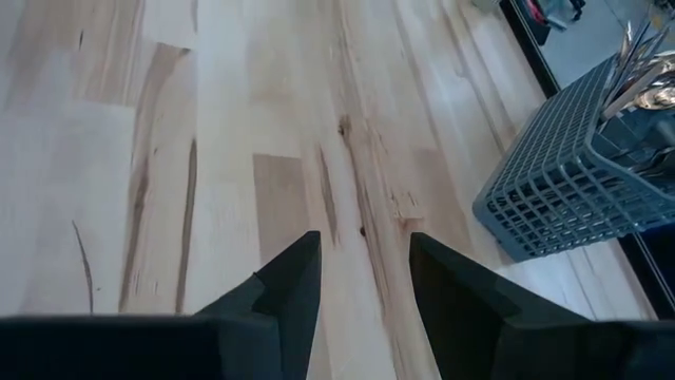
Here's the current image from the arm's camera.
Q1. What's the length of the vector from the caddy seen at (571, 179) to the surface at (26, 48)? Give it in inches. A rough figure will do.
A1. 17 inches

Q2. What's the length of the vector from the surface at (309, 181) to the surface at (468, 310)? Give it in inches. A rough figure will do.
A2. 9 inches

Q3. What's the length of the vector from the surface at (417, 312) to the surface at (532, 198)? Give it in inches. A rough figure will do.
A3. 6 inches

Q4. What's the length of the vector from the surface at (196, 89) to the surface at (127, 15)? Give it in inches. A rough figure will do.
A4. 3 inches

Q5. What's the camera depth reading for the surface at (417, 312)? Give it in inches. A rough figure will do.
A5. 12 inches

